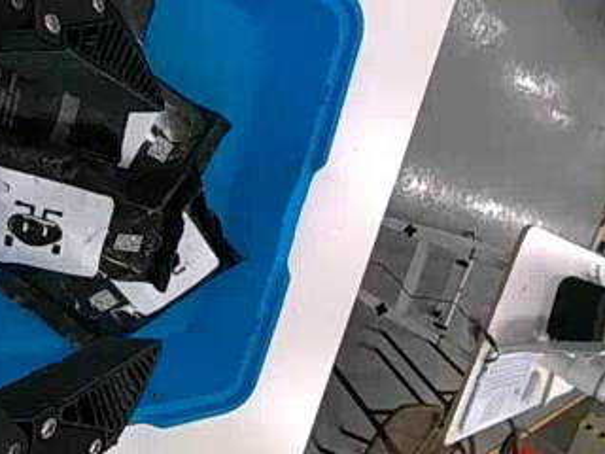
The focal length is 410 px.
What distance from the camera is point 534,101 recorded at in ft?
7.44

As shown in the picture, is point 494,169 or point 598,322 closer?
point 598,322

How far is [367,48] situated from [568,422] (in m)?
7.66

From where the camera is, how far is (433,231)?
1240 millimetres

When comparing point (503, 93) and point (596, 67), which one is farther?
point (596, 67)

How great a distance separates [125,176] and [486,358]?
101.2 cm

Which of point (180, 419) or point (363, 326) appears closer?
point (180, 419)

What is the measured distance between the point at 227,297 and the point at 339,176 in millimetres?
169

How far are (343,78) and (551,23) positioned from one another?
7.992ft

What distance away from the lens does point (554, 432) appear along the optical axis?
5747 mm

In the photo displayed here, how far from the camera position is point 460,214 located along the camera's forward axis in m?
2.15

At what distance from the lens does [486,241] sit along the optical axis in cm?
244.6

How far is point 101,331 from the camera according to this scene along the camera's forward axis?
298 mm

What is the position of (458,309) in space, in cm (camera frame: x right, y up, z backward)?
(95.2, -50.4, -247.3)

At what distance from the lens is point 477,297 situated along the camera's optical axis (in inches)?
102.01

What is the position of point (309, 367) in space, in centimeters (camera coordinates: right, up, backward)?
(0.8, -16.9, -49.1)

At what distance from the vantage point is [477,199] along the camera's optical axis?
87.11 inches

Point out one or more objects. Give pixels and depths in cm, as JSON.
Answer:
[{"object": "white-labelled packet", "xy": [137, 243], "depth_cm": 23.1}]
